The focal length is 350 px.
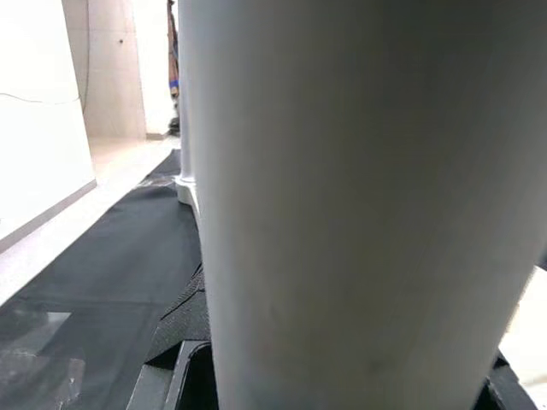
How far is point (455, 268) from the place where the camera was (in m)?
0.049

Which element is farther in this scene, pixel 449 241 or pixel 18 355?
pixel 18 355

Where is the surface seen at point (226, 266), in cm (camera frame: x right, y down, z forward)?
(-0.7, 1.1, 5.7)

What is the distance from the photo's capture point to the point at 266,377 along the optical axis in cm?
6.1

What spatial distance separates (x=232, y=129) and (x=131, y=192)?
0.648 m

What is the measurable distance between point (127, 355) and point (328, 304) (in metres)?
0.326

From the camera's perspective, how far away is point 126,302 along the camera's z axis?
380mm

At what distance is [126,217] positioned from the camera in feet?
1.822

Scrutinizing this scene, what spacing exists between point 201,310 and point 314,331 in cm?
2.9

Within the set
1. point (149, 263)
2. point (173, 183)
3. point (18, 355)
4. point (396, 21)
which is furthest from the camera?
point (173, 183)

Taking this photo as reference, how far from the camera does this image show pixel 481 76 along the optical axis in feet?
0.139

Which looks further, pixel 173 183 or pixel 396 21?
pixel 173 183

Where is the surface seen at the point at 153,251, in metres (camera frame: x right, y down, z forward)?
(-0.161, 0.070, 0.472)

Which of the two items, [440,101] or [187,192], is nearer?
[440,101]

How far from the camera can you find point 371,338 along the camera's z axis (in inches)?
2.11

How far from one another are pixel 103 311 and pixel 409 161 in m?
0.395

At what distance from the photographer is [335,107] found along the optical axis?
44mm

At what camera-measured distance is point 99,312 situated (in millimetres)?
364

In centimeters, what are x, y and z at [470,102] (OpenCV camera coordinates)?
(2.5, -1.2, 4.3)

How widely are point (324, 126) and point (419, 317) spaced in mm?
32

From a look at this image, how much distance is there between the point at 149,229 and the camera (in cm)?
52.6

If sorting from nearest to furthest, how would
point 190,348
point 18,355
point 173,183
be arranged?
point 190,348, point 18,355, point 173,183
